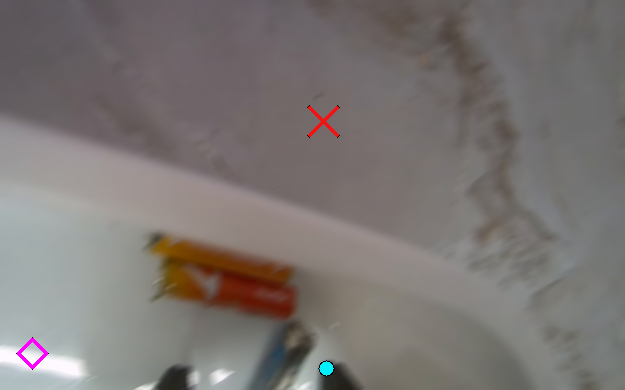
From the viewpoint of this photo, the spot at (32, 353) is 7.2 centimeters away.
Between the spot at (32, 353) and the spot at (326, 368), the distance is 8.4 centimeters.
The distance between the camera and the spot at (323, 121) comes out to 10.4 centimeters.
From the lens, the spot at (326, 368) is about 9.0 centimeters away.
